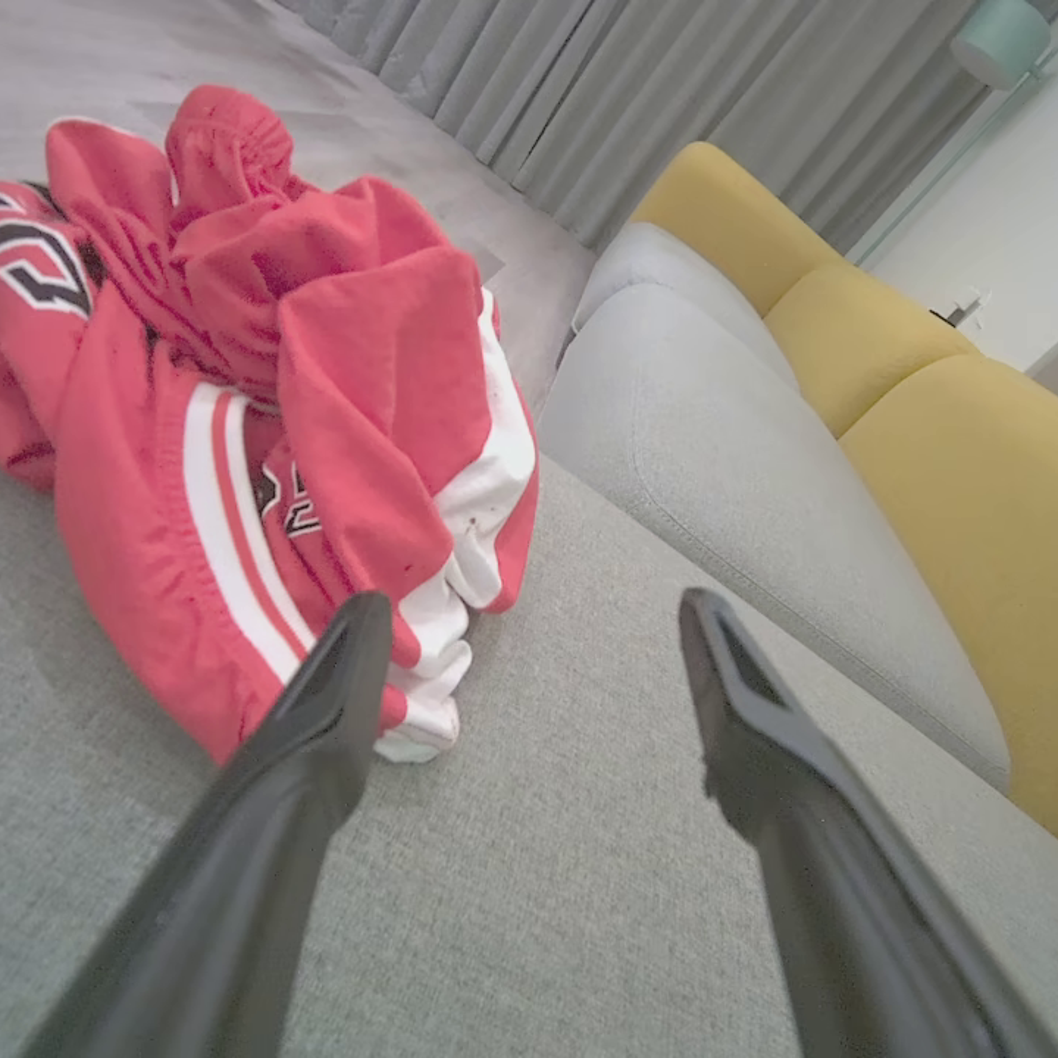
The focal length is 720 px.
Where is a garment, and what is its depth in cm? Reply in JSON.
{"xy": [224, 397], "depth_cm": 20.2}
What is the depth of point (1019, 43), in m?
2.672
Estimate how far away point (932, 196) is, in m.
2.951
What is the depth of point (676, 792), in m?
0.273
